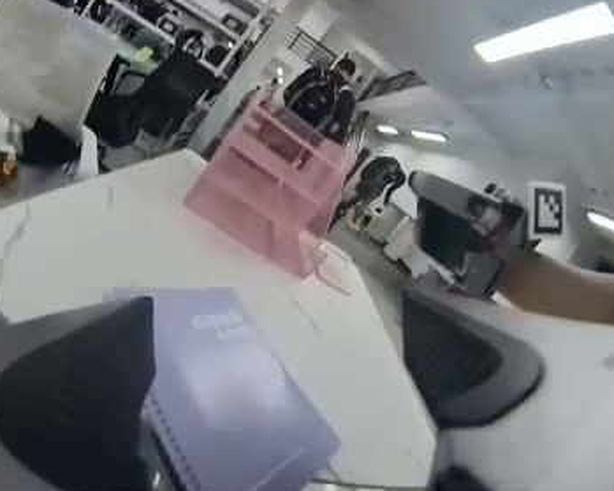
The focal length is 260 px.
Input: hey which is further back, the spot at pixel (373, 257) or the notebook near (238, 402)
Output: spot at pixel (373, 257)
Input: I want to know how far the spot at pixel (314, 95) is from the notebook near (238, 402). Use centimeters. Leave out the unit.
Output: 202.7
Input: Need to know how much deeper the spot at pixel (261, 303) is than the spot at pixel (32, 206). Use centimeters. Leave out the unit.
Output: 22.0
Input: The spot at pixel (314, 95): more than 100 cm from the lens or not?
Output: yes
